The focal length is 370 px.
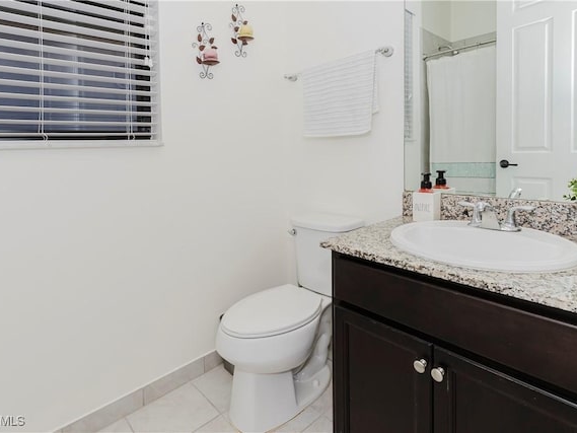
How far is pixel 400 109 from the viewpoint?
159cm

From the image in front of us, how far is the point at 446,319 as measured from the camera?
91 cm

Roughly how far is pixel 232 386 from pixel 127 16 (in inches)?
64.1

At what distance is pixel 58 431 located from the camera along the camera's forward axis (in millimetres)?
1377

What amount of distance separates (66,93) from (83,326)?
91cm

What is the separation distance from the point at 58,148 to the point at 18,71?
0.91ft

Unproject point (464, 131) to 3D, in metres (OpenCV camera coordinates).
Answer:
(0.68, -0.33, 1.43)

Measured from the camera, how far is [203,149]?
1.75 meters

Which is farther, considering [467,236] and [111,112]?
[111,112]

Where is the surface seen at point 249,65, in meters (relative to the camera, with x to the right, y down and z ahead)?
(-0.20, -0.79, 1.91)

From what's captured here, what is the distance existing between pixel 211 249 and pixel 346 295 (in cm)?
88

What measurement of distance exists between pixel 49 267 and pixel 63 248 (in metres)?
0.08

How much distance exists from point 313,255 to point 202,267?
552mm

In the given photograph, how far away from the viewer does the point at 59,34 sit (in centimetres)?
134

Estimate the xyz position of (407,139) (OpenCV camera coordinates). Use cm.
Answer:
(51, -33, 158)

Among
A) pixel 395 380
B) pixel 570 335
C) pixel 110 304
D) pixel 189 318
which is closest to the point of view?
pixel 570 335

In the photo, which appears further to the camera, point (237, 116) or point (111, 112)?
point (237, 116)

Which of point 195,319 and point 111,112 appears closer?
point 111,112

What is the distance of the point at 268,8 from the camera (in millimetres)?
1967

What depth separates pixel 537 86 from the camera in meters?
1.22

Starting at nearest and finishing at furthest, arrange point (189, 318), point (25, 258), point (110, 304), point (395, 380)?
point (395, 380) → point (25, 258) → point (110, 304) → point (189, 318)

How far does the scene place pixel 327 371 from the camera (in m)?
1.84

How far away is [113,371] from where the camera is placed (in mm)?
1521
